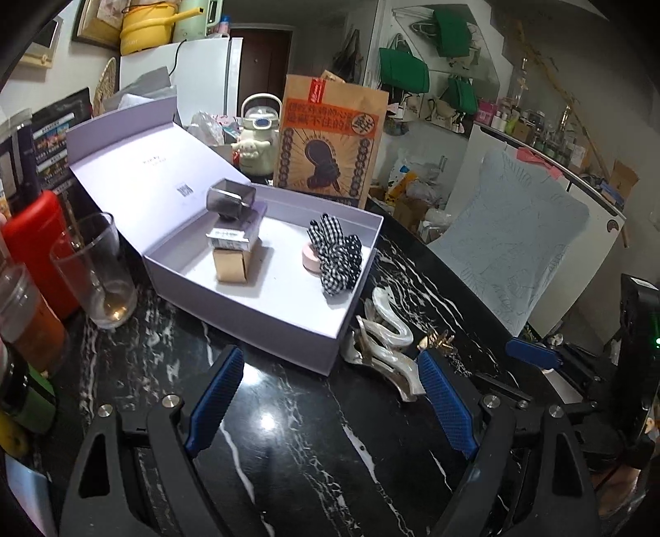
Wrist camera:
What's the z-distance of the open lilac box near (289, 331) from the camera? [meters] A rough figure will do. Depth: 0.20 m.
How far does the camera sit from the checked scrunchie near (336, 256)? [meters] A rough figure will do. Around 0.28 m.
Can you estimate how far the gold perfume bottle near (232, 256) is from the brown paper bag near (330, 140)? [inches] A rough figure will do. The distance is about 9 in.
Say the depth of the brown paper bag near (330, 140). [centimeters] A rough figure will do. Looks like 33 cm.
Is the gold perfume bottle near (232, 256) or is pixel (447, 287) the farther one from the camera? I think pixel (447, 287).
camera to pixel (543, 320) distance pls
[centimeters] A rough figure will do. 115 cm from the camera.
